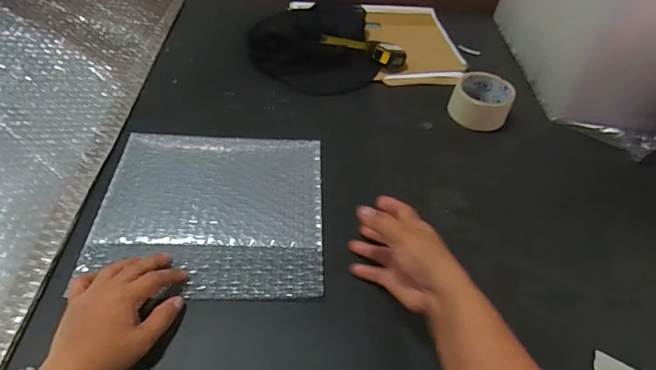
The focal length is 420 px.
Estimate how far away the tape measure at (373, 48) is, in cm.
68.9
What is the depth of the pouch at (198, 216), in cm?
48.9
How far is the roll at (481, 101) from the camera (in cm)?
64.3
